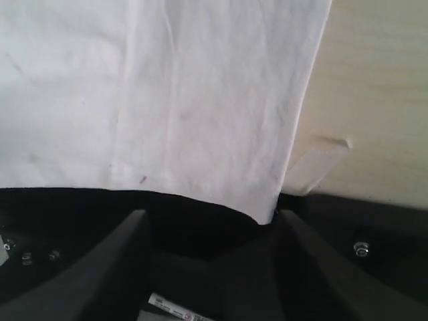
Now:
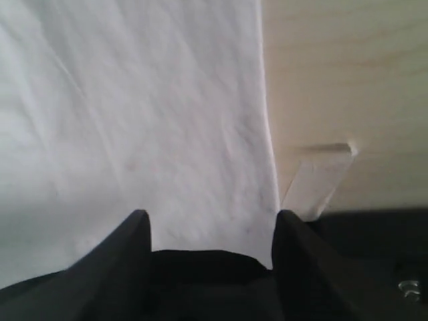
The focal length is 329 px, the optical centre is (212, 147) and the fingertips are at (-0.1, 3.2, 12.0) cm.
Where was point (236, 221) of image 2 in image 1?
[245, 182]
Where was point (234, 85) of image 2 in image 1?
[288, 76]
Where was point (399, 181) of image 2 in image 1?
[372, 179]
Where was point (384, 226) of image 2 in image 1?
[353, 207]
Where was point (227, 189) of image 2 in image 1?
[250, 153]
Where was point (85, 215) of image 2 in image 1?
[130, 146]
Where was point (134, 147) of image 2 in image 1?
[194, 101]
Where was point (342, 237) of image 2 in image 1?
[322, 208]
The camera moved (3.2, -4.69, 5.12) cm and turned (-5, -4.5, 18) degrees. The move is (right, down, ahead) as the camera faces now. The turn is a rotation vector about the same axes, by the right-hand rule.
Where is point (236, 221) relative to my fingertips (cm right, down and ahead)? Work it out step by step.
Match in image 1: (245, 182)
Lens distortion: small
With the camera's turn undone = (245, 182) rotated by (5, 4.5, -18) degrees = (276, 138)
Disparity in y = 138 − 221 = -83 px
Pixels from centre = 138 − 147 = -9 px
Depth = (focal length × move down − pixels from centre × move ahead) / disparity = (329 × (-4.69) − (-9) × 5.12) / (-83) = (-1543.01 − (-46.08)) / (-83) = -1496.93 / (-83) = 18.0 cm
Right of the camera = (x − centre x) × depth / focal length = (236 − 212) × 18.0 / 329 = 1.3 cm
Down from the camera = (y − centre y) × depth / focal length = (221 − 147) × 18.0 / 329 = 4.0 cm
Offset = (right, down, depth) − fingertips = (1.3, 4.0, 18.0) − (-0.1, 3.2, 12.0) = (1.4, 0.8, 6.0) cm
Between the fingers? no
